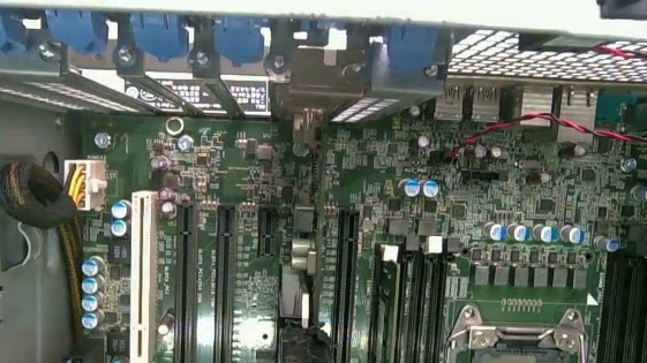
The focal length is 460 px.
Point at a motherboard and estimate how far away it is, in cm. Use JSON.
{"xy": [443, 257], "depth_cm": 22.7}
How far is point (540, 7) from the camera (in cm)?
8.0
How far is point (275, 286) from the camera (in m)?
0.23
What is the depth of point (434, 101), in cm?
21.7
